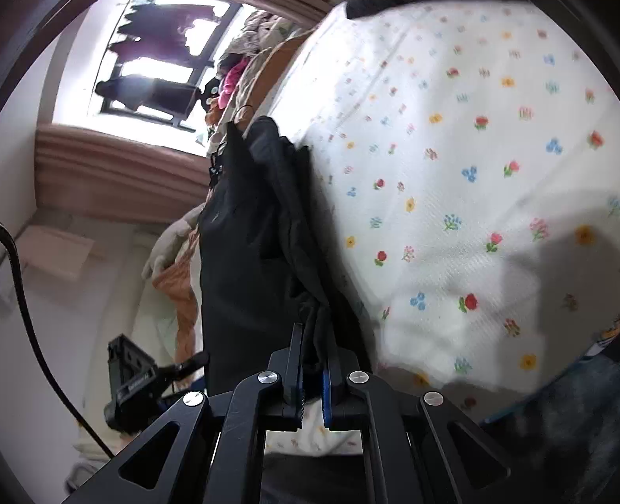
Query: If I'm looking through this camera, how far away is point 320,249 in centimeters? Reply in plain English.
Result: It's 16.0 cm away.
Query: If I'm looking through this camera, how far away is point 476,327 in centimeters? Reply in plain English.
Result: It's 6.7 cm away.
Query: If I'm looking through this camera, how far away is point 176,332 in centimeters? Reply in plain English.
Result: It's 121.3 cm away.
